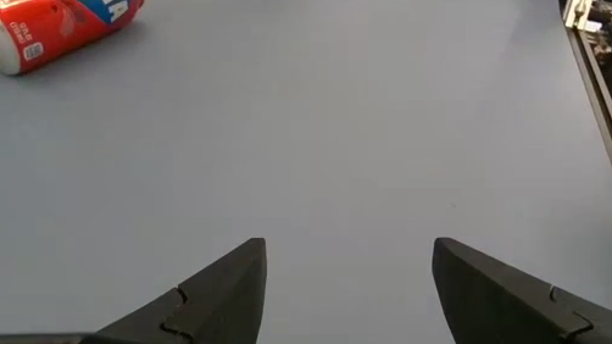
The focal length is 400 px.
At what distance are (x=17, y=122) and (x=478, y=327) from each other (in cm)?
29.6

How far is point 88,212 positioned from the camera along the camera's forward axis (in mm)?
216

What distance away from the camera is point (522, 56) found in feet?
1.269

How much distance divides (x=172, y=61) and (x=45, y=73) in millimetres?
92

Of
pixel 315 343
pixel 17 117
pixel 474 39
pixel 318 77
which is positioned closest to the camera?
pixel 315 343

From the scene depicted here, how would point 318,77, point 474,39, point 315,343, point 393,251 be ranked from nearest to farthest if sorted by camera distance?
point 315,343 → point 393,251 → point 318,77 → point 474,39

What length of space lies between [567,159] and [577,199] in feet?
0.135

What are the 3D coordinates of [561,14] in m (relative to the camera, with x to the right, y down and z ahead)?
(0.308, -0.190, 0.473)

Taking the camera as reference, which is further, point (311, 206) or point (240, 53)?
point (240, 53)

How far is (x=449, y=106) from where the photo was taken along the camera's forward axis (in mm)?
316

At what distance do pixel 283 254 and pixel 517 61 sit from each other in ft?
1.026

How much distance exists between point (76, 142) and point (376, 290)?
20.6cm

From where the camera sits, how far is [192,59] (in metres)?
0.333

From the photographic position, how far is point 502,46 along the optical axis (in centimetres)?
39.8

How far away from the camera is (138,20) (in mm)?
369

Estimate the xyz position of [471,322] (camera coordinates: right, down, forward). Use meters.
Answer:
(0.036, 0.033, 0.083)

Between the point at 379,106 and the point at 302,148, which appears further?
the point at 379,106

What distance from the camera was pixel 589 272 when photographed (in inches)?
8.40

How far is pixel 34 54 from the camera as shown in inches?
11.10

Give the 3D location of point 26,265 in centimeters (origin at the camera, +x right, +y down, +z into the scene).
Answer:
(-13.6, 4.5, 19.0)

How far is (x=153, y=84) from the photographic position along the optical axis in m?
0.303

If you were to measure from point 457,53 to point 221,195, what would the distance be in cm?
27.7
